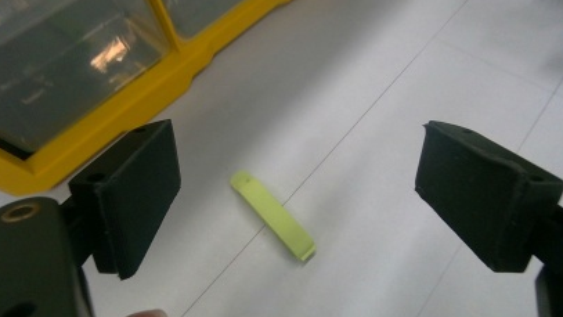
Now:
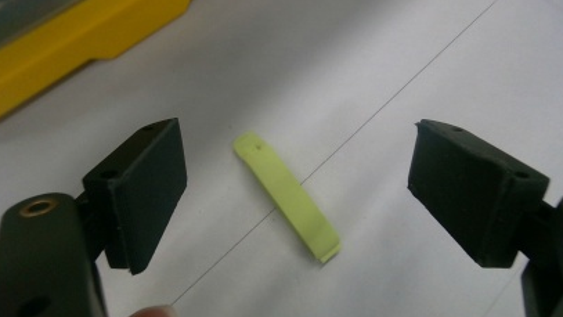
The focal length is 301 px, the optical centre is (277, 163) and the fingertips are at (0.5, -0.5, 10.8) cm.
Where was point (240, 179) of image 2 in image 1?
[236, 205]
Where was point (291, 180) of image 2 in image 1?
[273, 201]
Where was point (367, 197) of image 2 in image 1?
[335, 209]
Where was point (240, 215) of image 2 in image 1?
[238, 233]
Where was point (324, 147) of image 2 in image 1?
[298, 176]
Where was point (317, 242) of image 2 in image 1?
[297, 246]
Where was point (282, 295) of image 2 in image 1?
[274, 290]
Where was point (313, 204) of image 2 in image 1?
[291, 217]
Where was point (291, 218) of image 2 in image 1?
[275, 229]
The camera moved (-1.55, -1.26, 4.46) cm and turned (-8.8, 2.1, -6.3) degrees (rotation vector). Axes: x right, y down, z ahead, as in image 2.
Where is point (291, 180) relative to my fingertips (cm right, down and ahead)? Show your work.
Same point in image 1: (273, 201)
Lens distortion: small
Without the rotation = (273, 201) rotated by (8.8, -2.1, 6.3) degrees = (260, 153)
Shift in x = 260 − 291 = -31 px
Pixels from centre = 260 − 277 = -17 px
Depth = (focal length × move right − pixels from centre × move ahead) / shift = (301 × (-1.55) − (-17) × 4.46) / (-31) = (-466.55 − (-75.82)) / (-31) = -390.73 / (-31) = 12.6 cm
Right of the camera = (x − centre x) × depth / focal length = (291 − 277) × 12.6 / 301 = 0.6 cm
Down from the camera = (y − centre y) × depth / focal length = (180 − 163) × 12.6 / 301 = 0.7 cm
Offset = (right, down, depth) − fingertips = (0.6, 0.7, 12.6) − (0.5, -0.5, 10.8) = (0.1, 1.2, 1.8) cm
If I closed now, would that point be between the fingertips? maybe
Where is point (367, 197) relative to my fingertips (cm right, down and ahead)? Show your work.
Same point in image 1: (335, 209)
Lens distortion: small
Without the rotation = (335, 209) rotated by (8.8, -2.1, 6.3) degrees = (320, 168)
Shift in x = 320 − 367 = -47 px
Pixels from centre = 320 − 277 = 43 px
Depth = (focal length × move right − pixels from centre × move ahead) / shift = (301 × (-1.55) − 43 × 4.46) / (-47) = (-466.55 − 191.78) / (-47) = -658.33 / (-47) = 14.0 cm
Right of the camera = (x − centre x) × depth / focal length = (367 − 277) × 14.0 / 301 = 4.2 cm
Down from the camera = (y − centre y) × depth / focal length = (197 − 163) × 14.0 / 301 = 1.6 cm
Offset = (right, down, depth) − fingertips = (4.2, 1.6, 14.0) − (0.5, -0.5, 10.8) = (3.7, 2.1, 3.2) cm
If I closed now, would that point be between the fingertips? no
